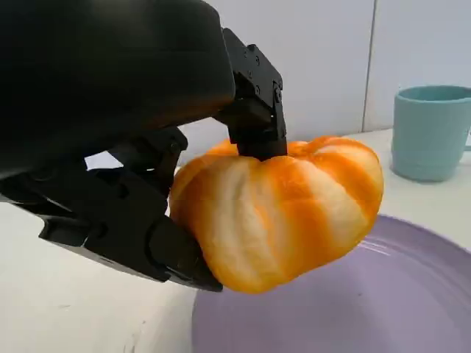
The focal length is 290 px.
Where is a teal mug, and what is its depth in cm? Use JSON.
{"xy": [432, 114], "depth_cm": 30.6}
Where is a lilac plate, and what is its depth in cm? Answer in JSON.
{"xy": [396, 296], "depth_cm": 20.6}
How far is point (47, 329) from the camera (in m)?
0.227
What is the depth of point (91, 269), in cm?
28.4
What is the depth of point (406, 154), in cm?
34.6
